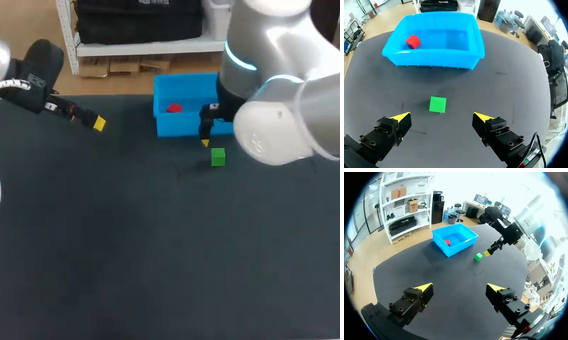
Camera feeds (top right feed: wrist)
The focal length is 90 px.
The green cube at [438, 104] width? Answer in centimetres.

approximately 3.0 centimetres

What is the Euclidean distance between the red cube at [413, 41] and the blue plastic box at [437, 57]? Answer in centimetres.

approximately 10.3 centimetres

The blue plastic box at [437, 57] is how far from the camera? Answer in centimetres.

approximately 16.9 centimetres

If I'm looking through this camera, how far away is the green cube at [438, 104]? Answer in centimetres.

approximately 16.2 centimetres

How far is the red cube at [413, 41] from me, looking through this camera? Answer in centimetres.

approximately 20.6 centimetres

